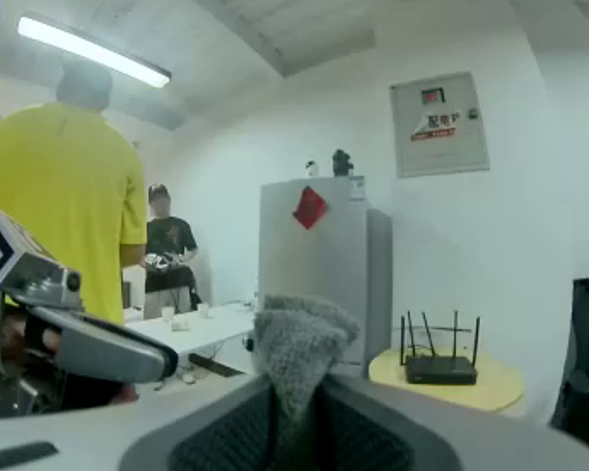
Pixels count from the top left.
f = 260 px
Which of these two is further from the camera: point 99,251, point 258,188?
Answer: Point 258,188
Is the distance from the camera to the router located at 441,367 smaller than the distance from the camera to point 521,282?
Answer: Yes
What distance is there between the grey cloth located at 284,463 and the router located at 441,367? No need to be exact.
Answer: Around 981 mm
